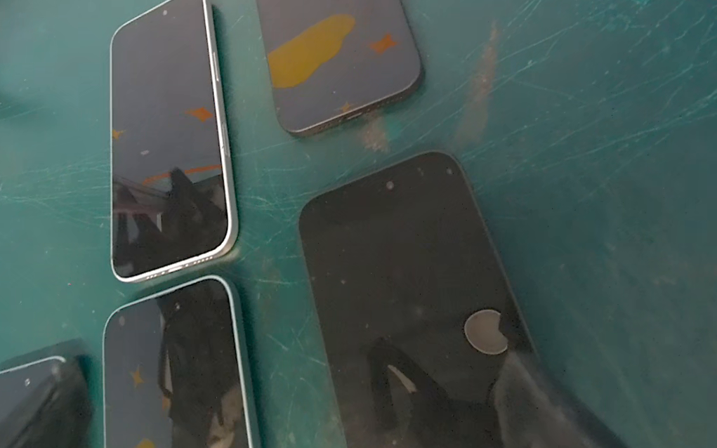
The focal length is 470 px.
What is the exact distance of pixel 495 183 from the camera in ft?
0.63

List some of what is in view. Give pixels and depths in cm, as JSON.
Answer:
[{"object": "flat black phone", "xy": [409, 295], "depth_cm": 18.7}]

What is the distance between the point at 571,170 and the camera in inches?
7.27

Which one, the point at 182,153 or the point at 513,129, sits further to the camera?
the point at 182,153

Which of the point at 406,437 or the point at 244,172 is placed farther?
the point at 244,172

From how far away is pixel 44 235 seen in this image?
0.26 m

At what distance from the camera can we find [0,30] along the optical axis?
31.4cm

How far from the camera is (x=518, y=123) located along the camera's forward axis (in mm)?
192

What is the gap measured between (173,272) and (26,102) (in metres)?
0.18

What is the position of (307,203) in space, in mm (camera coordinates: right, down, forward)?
(-23, -10, 205)

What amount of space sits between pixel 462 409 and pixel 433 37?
13.6cm

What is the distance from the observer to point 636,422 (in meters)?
0.17

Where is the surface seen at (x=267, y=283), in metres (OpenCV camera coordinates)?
(-0.040, 0.022, 0.212)

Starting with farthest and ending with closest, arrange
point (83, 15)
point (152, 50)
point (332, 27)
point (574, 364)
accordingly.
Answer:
point (83, 15) > point (152, 50) > point (332, 27) > point (574, 364)

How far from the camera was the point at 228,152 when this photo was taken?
22.8 centimetres

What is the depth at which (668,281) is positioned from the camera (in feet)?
0.56

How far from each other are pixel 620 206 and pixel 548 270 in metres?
0.03

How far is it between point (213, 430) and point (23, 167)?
201 millimetres
